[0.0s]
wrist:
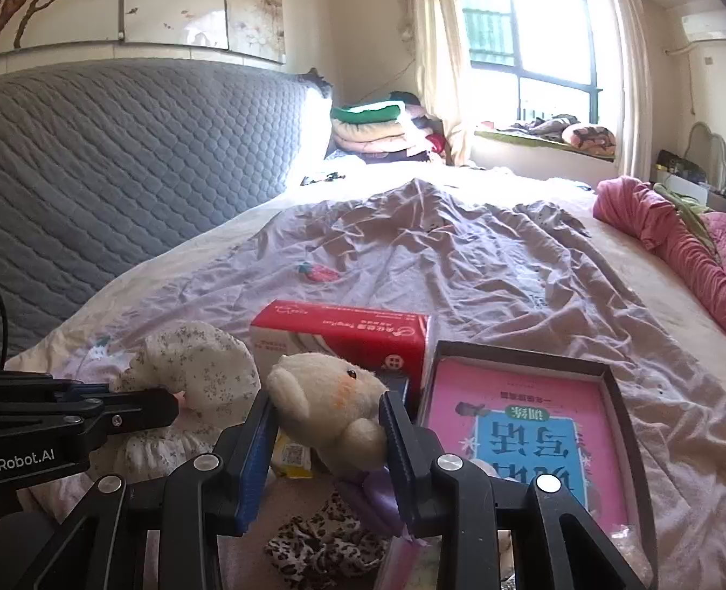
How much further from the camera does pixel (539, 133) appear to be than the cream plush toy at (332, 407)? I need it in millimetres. 2460 mm
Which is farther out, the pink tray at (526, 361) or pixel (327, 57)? Pixel (327, 57)
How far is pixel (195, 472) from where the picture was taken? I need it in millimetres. 66 mm
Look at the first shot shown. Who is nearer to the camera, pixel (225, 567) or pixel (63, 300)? Pixel (225, 567)
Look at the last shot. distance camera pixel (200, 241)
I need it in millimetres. 761 mm
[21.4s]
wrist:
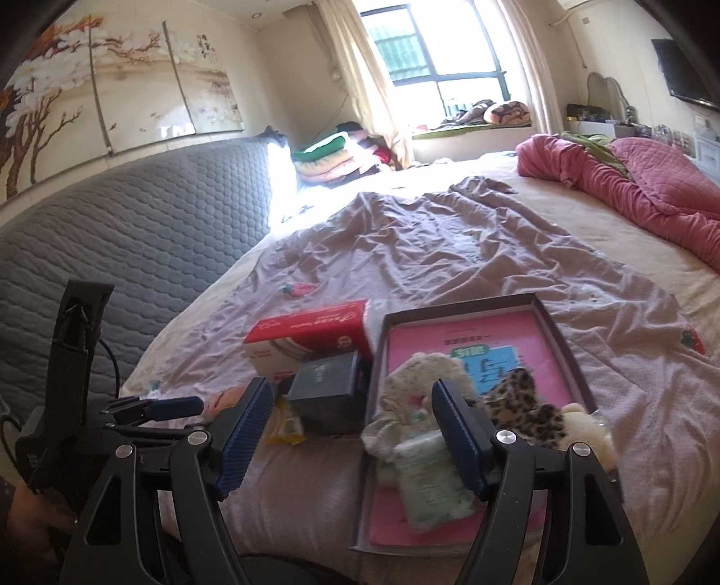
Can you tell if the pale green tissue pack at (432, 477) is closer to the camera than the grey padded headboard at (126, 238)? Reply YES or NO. YES
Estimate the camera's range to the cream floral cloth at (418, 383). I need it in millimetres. 232 mm
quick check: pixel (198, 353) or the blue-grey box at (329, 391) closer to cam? The blue-grey box at (329, 391)
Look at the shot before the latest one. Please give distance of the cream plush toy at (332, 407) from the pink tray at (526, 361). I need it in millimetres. 314 mm
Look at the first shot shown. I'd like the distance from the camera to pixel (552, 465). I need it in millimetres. 242 mm
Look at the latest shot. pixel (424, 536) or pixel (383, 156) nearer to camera Pixel (424, 536)
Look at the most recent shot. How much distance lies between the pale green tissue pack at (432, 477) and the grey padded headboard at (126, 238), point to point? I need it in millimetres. 914 mm
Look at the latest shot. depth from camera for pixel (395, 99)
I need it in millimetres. 2097 mm
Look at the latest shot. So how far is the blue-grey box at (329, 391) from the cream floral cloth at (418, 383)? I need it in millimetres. 92 mm
